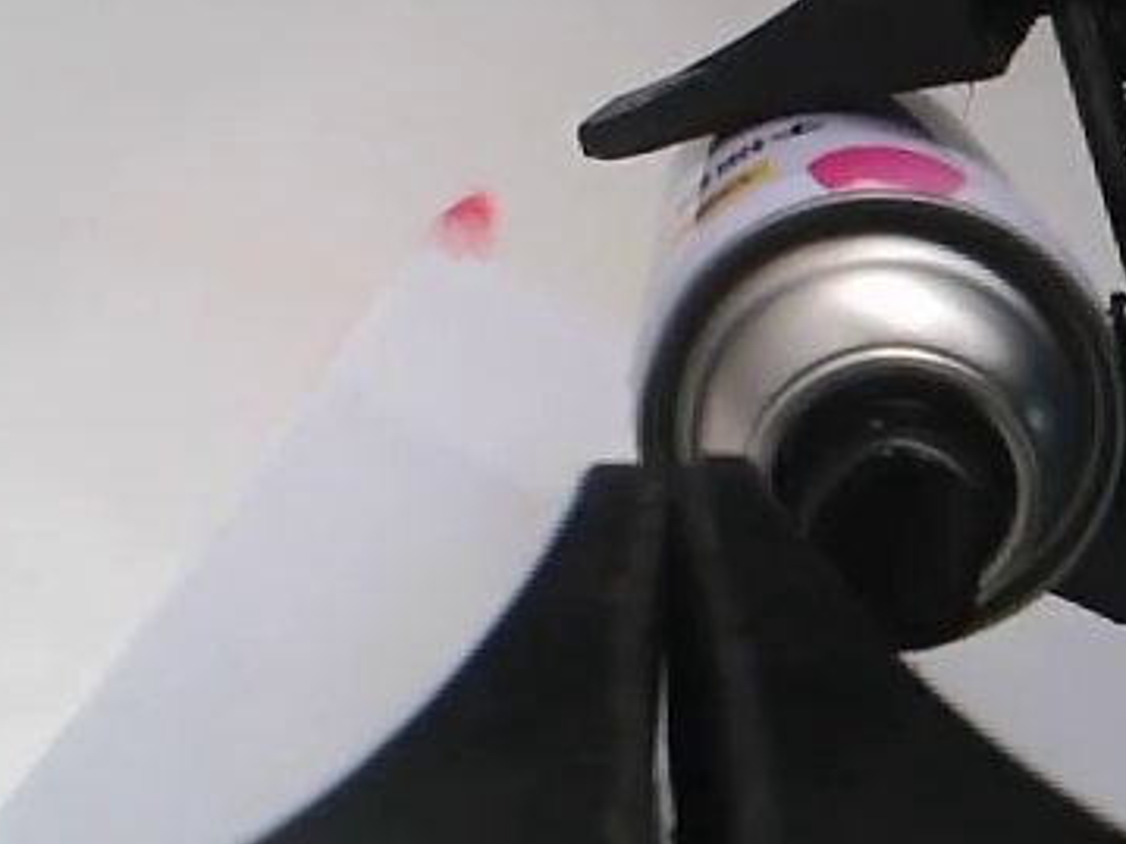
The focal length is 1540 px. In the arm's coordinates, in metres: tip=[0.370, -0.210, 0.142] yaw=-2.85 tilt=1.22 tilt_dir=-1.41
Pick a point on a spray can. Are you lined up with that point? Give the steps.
Spray can: pixel (870, 277)
Going straight down, the gripper lands: below the picture
Offset right in the picture: about 0.021 m
Offset up in the picture: about 0.045 m
Picture right, in the arm's axes = (cos(yaw), sin(yaw)) = (cos(-2.85), sin(-2.85)) = (-0.958, -0.287)
Picture up, in the arm's axes = (-sin(yaw), cos(yaw)) = (0.287, -0.958)
Move = offset right * picture right + offset up * picture up = 0.021 * (-0.958, -0.287) + 0.045 * (0.287, -0.958) = (-0.007, -0.049) m
Goal = tip + move = (0.370, -0.210) + (-0.007, -0.049) = (0.363, -0.259) m
Distance to move = sqrt((-0.007)^2 + (-0.049)^2) = 0.049 m
Lined up (within 0.02 m)? 0.049 >= 0.02, so no
